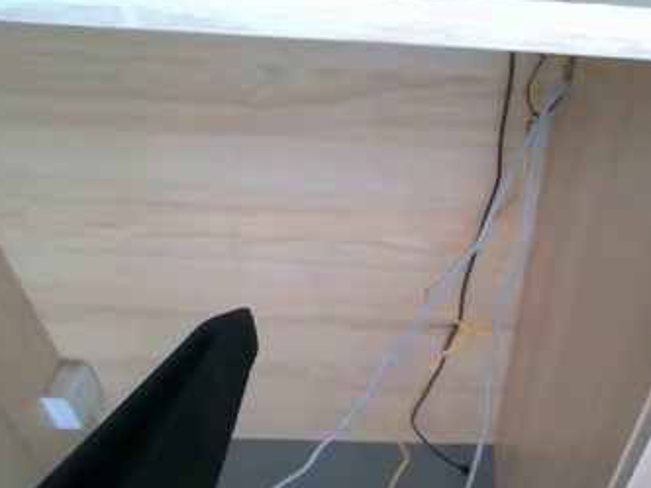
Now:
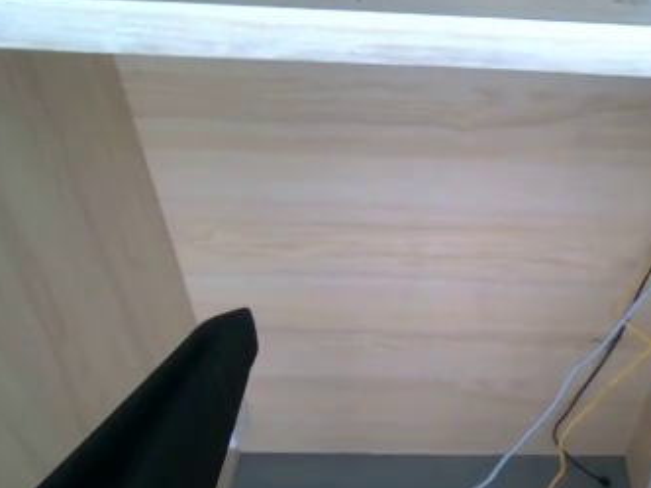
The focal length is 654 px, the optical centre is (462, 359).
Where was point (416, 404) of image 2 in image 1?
[270, 388]
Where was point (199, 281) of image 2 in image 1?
[22, 260]
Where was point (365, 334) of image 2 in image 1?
[202, 315]
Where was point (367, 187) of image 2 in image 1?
[169, 164]
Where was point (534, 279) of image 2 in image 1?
[360, 262]
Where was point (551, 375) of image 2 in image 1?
[400, 361]
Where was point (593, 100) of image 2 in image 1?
[378, 78]
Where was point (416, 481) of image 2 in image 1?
[276, 465]
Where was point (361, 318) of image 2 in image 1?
[195, 299]
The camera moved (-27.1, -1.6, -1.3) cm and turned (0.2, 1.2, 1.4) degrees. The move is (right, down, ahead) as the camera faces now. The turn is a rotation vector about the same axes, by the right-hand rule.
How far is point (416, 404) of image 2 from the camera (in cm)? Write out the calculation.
Match in image 1: (270, 388)
Lens distortion: small
Without the rotation = (270, 388) rotated by (-0.2, -1.2, -1.4) degrees = (256, 395)
Shift in x = 256 - 416 = -160 px
Pixels from centre = 256 - 462 = -206 px
Depth = (focal length · move right - pixels from centre · move ahead) / shift = (654 · (-27.1) - (-206) · (-1.3)) / (-160) = (-17723.4 - 267.8) / (-160) = -17991.2 / (-160) = 112.4 cm
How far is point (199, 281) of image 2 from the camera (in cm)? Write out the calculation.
Match in image 1: (22, 260)
Lens distortion: small
Without the rotation = (22, 260) rotated by (-0.2, -1.2, -1.4) degrees = (0, 272)
Shift in x = 0 - 199 = -199 px
Pixels from centre = 0 - 462 = -462 px
Depth = (focal length · move right - pixels from centre · move ahead) / shift = (654 · (-27.1) - (-462) · (-1.3)) / (-199) = (-17723.4 - 600.6) / (-199) = -18324 / (-199) = 92.1 cm
